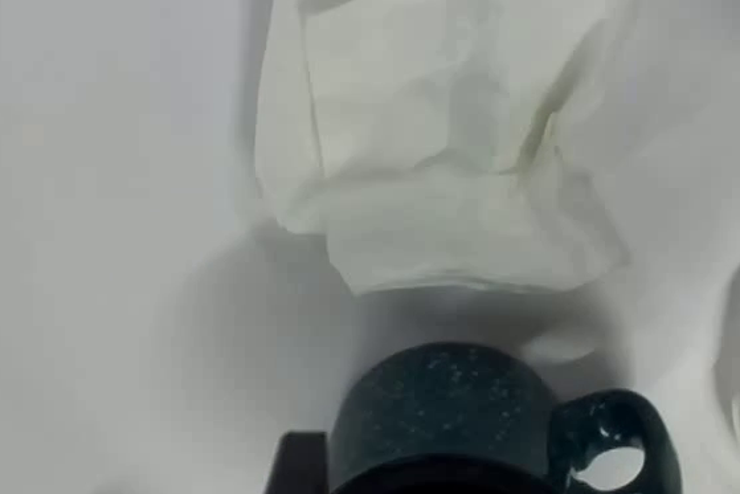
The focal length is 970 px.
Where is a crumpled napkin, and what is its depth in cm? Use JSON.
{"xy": [458, 102], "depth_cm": 33.0}
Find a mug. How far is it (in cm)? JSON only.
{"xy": [441, 412], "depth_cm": 31.3}
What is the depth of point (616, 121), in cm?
33.3
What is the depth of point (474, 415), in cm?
31.4
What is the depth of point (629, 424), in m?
0.35
